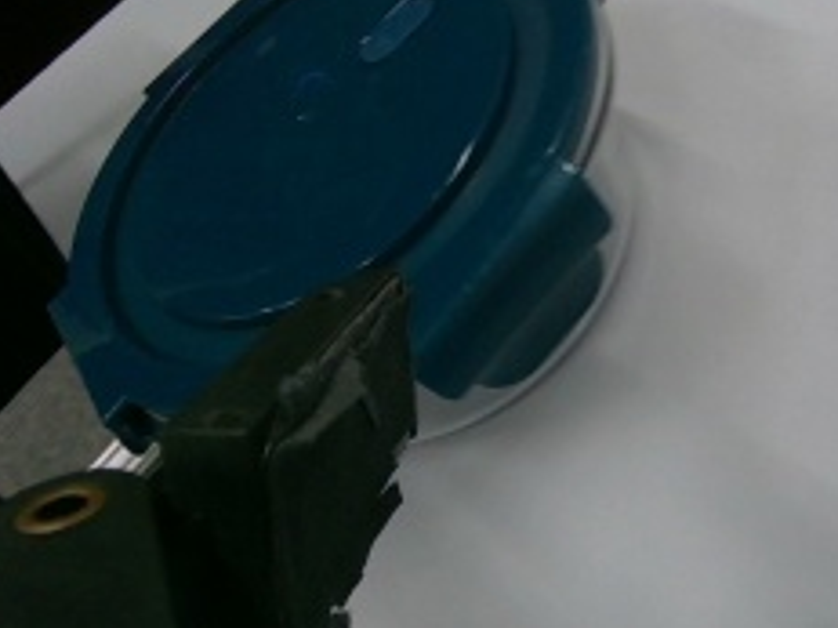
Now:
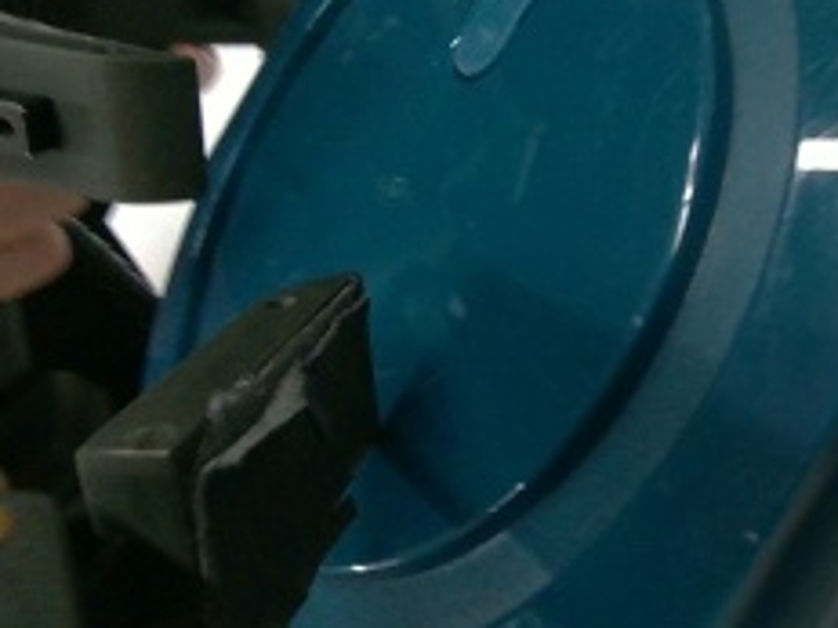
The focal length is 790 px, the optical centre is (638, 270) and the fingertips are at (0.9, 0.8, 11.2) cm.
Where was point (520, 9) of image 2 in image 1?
[408, 31]
